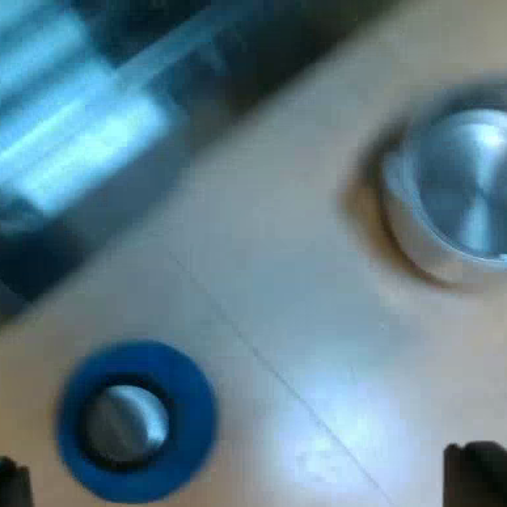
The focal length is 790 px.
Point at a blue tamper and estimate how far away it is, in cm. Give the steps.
Position in the image: (135, 422)
Opposite edges: (136, 342), (136, 502)
Apparent size = 502 - 342 = 160 px
True size ≈ 5.1 cm
Distance = focal length · true size / apparent size = 790 · 5.1 / 160 = 25.2 cm
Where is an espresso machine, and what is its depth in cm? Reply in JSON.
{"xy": [15, 144], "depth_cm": 21.1}
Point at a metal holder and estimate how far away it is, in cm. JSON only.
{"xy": [493, 177], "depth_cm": 25.2}
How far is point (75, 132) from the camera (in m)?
0.214
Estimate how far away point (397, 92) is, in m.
0.280
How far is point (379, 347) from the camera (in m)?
0.266
